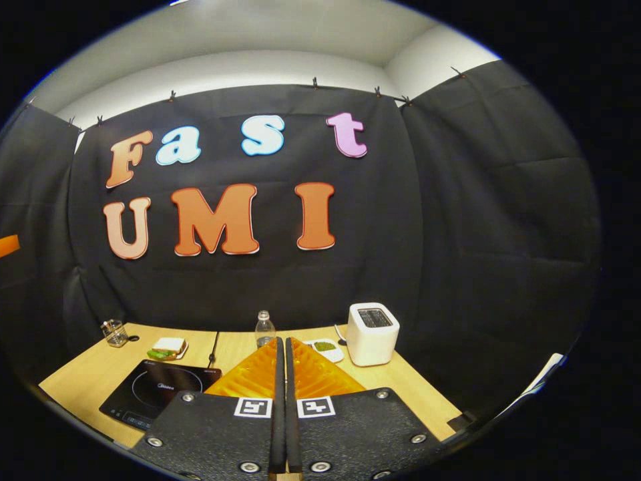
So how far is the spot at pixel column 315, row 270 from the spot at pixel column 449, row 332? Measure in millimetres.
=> 708
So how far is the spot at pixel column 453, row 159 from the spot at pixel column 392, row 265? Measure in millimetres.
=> 642
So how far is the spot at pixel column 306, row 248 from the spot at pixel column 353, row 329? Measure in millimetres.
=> 395
